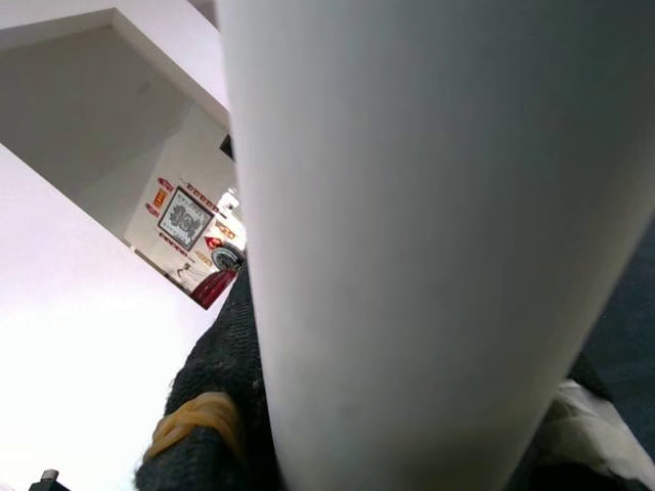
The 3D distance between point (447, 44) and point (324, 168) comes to 0.7 inches.
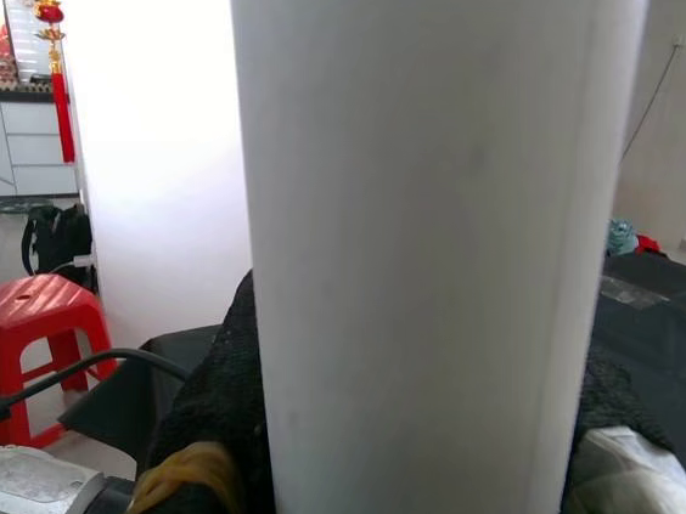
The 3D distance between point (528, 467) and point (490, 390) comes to 0.5 inches.
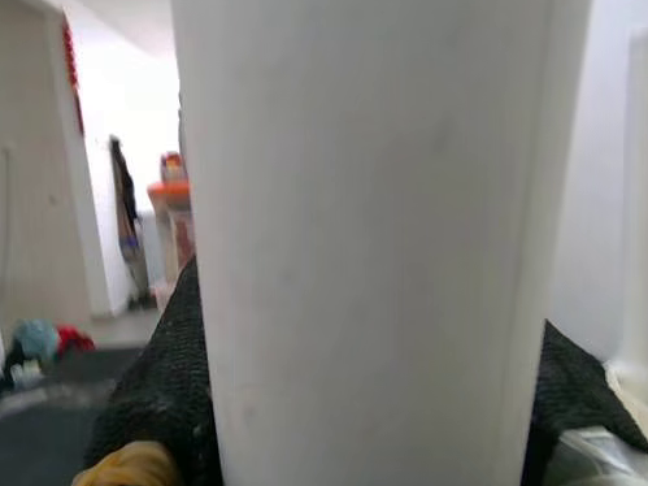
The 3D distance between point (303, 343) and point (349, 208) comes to 0.7 inches.
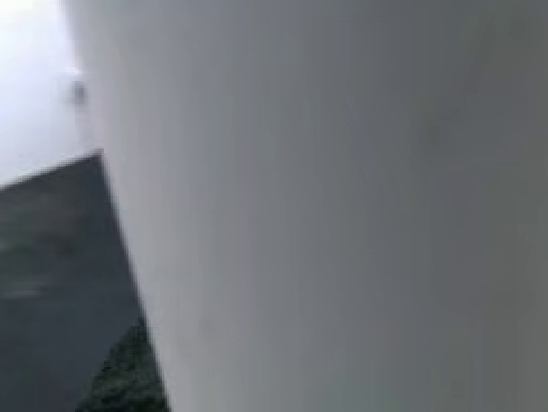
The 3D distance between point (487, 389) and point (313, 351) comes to 0.6 inches.
